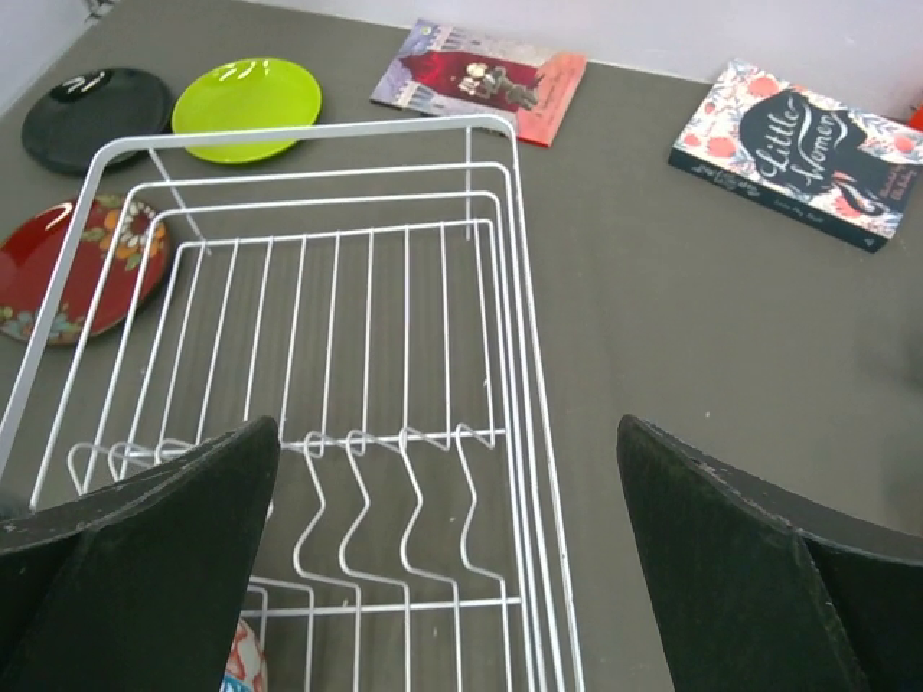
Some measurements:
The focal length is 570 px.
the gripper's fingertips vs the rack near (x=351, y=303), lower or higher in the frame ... lower
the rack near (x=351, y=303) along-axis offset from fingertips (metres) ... 0.257
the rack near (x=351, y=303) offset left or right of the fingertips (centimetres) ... 8.8 left
